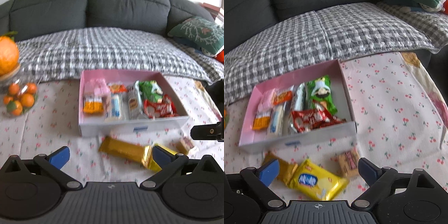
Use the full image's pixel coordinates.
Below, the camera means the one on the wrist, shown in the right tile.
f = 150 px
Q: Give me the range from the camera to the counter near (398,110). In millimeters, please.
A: It's 284 mm away.
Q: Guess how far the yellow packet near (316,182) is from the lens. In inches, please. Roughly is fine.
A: The yellow packet near (316,182) sits about 8 in away.
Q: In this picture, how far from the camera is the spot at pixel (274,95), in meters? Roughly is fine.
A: That's 0.35 m.
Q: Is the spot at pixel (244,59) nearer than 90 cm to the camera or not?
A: Yes
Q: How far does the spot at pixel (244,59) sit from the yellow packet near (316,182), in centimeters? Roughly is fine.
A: Approximately 53 cm.
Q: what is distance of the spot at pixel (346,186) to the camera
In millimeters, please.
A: The depth is 218 mm.
